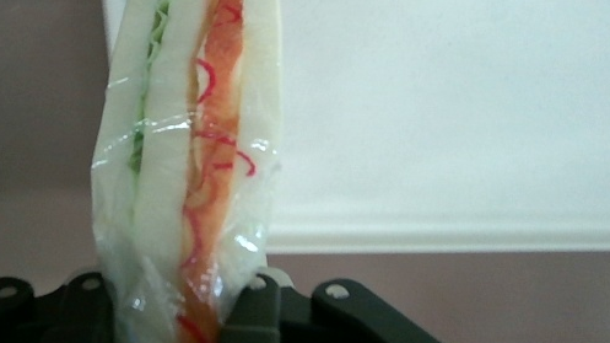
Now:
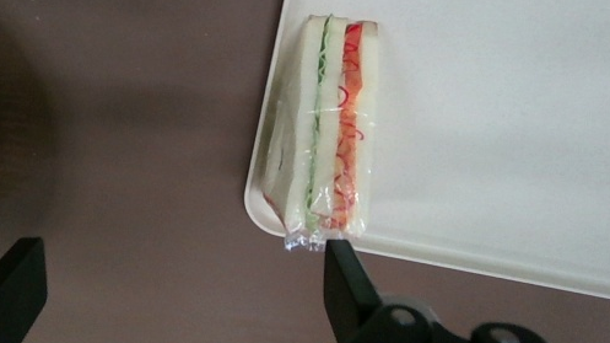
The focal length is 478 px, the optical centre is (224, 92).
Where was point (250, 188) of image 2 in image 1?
hidden
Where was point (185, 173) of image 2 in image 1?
[51, 195]
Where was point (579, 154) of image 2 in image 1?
[559, 76]
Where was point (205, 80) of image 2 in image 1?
[35, 70]
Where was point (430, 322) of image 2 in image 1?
on the gripper
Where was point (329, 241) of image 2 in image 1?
on the gripper
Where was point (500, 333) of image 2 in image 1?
on the gripper
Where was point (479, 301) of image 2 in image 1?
[459, 279]
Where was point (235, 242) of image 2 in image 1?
hidden
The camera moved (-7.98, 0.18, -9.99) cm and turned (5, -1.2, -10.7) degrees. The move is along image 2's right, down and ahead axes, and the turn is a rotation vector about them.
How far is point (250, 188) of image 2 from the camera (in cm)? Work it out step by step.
Match in image 1: hidden, so can't triangulate
Depth ~ 37.5 cm
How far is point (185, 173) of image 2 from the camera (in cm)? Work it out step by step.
Match in image 1: (51, 195)
Lens distortion: small
Corrected for the turn = (51, 195) rotated by (-5, 1.2, 10.7) degrees = (39, 205)
Shift in x = 39 - 185 = -146 px
Pixels from centre = 39 - 224 = -185 px
Depth = (focal length * move right - pixels from centre * move ahead) / shift = (478 * (-7.98) - (-185) * (-9.99)) / (-146) = (-3814.44 - 1848.15) / (-146) = -5662.59 / (-146) = 38.8 cm
